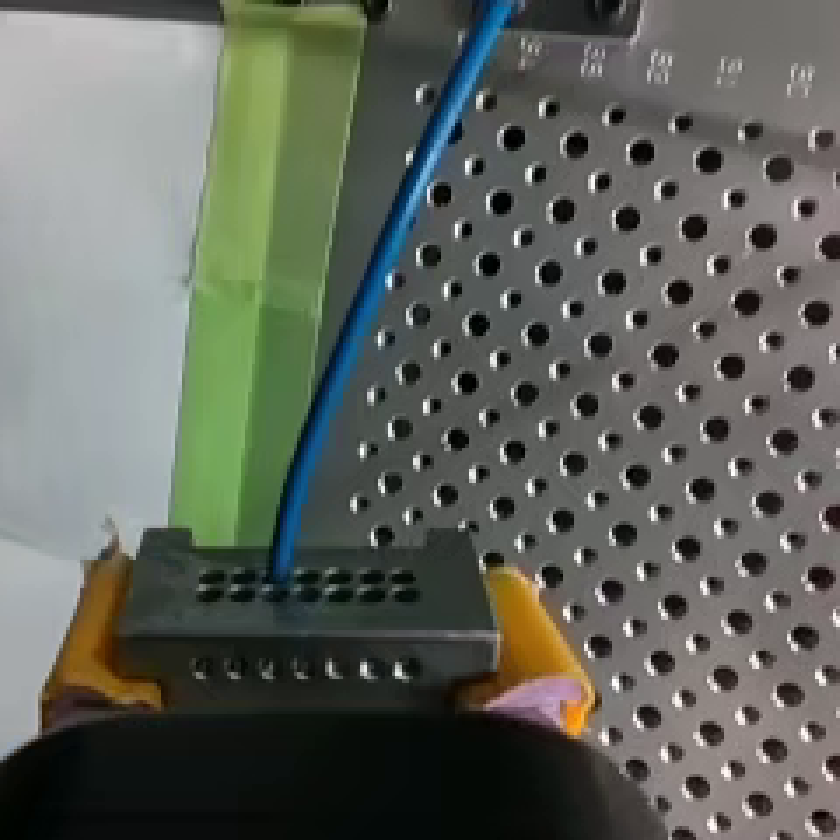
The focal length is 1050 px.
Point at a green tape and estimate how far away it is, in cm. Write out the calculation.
Location: (260, 264)
Edges: (190, 262), (322, 280)
Apparent size = √((322 - 190)² + (280 - 262)²) = 133 px
Physical size ≈ 5.0 cm
Depth = focal length × physical size / apparent size = 1050 × 5.0 / 133 = 39.5 cm
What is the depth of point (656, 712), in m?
0.36
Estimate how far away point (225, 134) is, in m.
0.37
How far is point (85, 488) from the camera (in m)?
0.42
